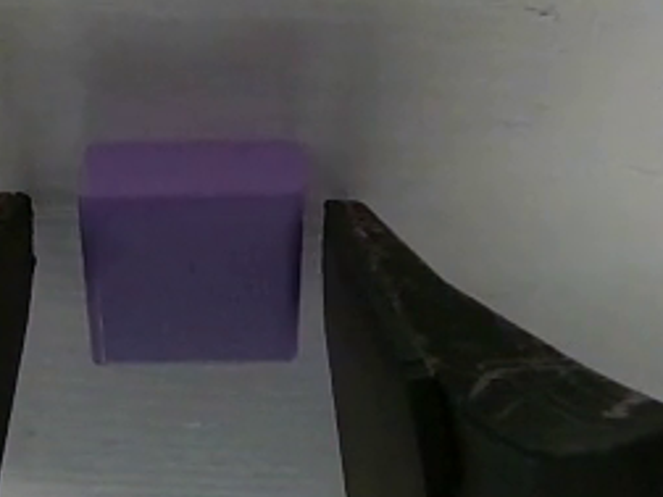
| estimated width of the purple block at [190, 224] (centimeters) | 2.8 |
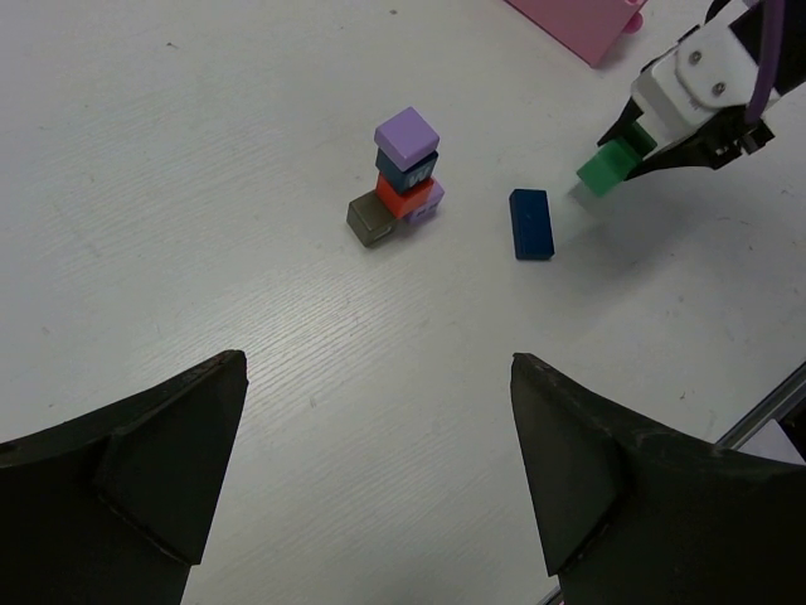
| estimated width of the green block at [617, 158] (centimeters) | 2.9 |
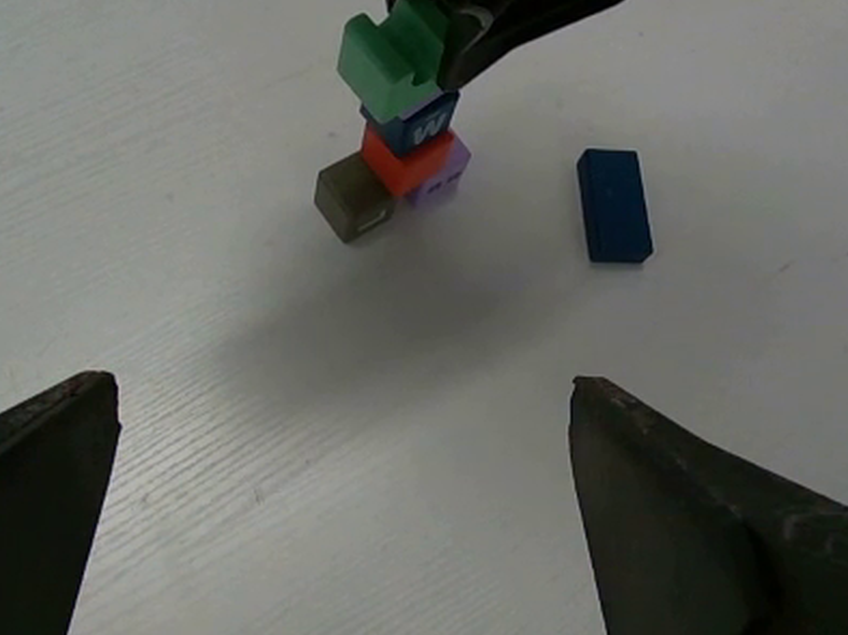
| estimated width of the blue block at [608, 173] (centimeters) | 3.2 |
